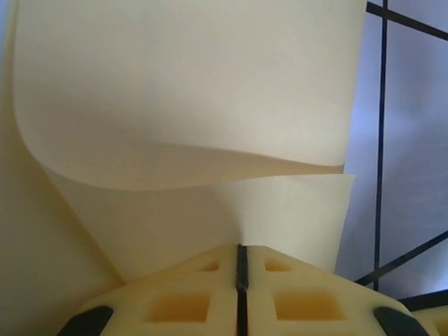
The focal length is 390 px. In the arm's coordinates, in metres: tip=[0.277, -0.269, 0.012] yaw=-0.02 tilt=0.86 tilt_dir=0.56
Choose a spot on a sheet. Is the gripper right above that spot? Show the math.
Sheet: pixel (189, 29)
Spot straight below the gripper: (225, 256)
Offset right in the picture ≈ -0.011 m
Offset up in the picture ≈ 0.055 m
Picture right, in the arm's axes = (cos(yaw), sin(yaw)) = (cos(-0.02), sin(-0.02)) = (1.000, -0.020)
Picture up, in the arm's axes = (-sin(yaw), cos(yaw)) = (0.020, 1.000)
Move = offset right × picture right + offset up × picture up = -0.011 × (1.000, -0.020) + 0.055 × (0.020, 1.000) = (-0.010, 0.055) m
Goal = tip + move = (0.277, -0.269) + (-0.010, 0.055) = (0.267, -0.214) m
Distance to move = √((-0.010)² + 0.055²) = 0.056 m
Lined up (within 0.02 m)? 0.056 ≥ 0.02, so no
